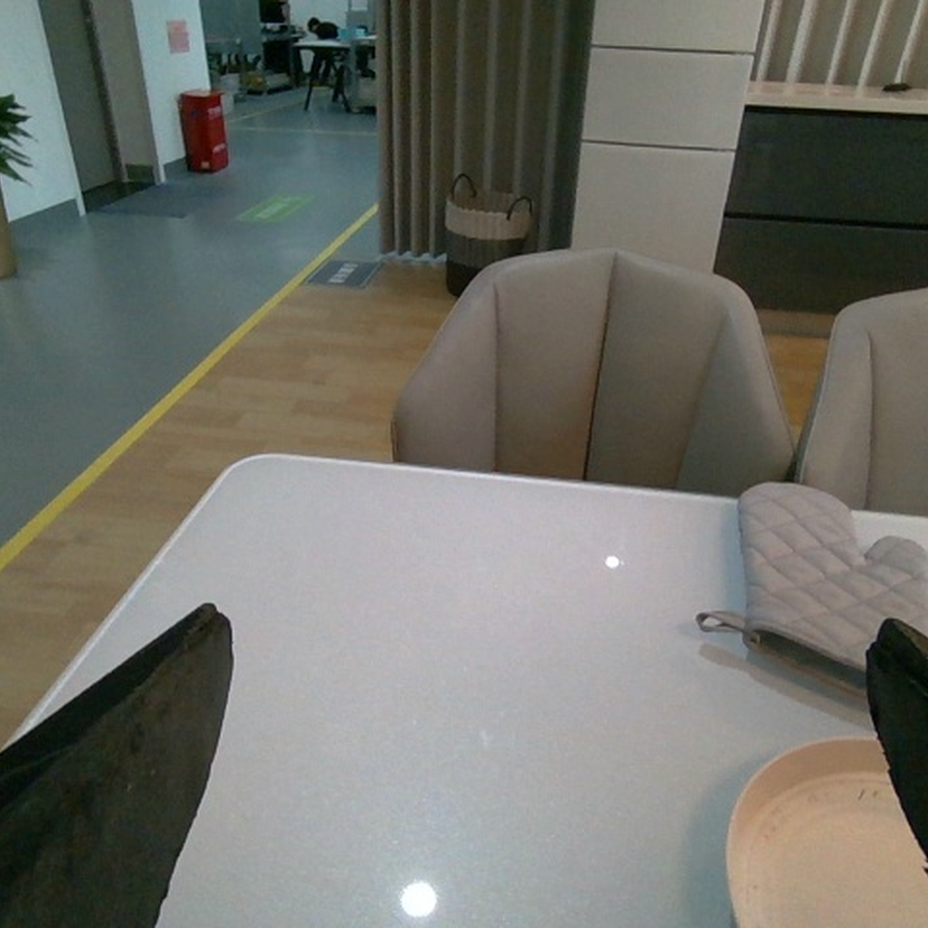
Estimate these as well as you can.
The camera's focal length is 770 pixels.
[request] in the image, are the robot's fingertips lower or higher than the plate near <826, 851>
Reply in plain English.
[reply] The robot's fingertips are higher in the image.
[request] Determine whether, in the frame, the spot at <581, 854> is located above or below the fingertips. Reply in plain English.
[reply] The spot at <581, 854> appears below the fingertips in the frame.
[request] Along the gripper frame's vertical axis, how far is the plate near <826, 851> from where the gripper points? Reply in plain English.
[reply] Relative to where the jaws point in the wrist view, the plate near <826, 851> is 33.5 centimetres down.
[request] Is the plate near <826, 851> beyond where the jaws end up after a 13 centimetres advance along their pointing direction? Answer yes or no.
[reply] Yes
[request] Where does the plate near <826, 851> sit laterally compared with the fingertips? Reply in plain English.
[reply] I need to move sideways to line up with the plate near <826, 851>, and the move is 19.2 centimetres right.
